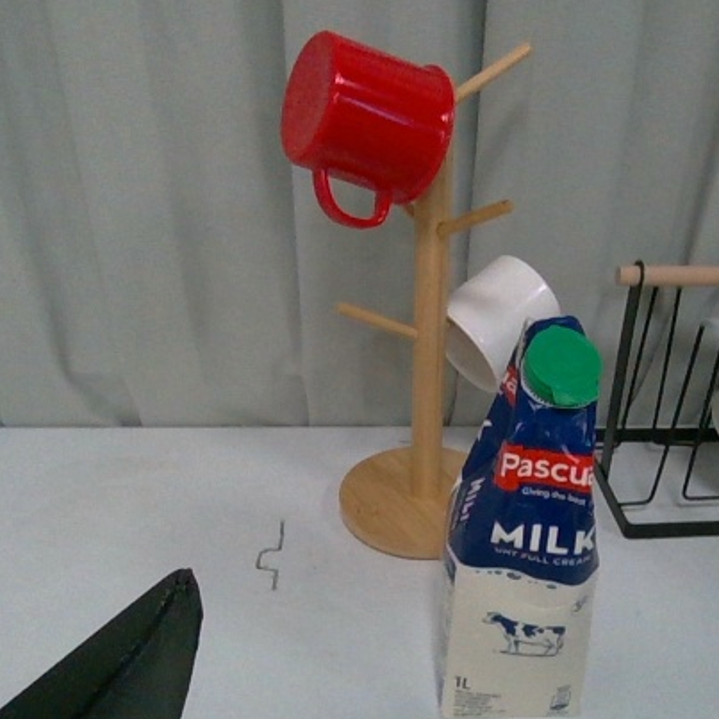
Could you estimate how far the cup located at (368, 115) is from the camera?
Around 34.2 centimeters.
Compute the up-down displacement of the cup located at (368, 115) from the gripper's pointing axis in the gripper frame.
Up: 2.9 centimeters.
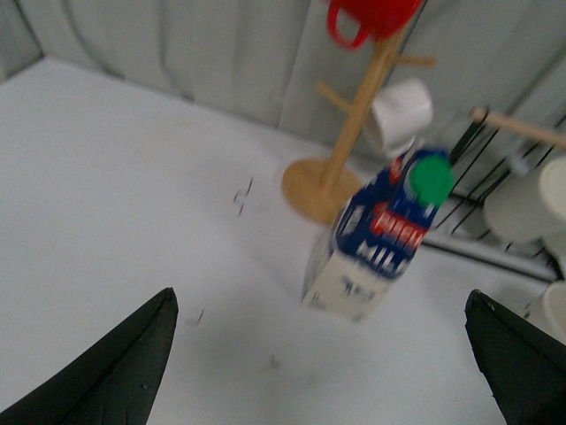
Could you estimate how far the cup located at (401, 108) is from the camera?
Around 40.1 centimeters.
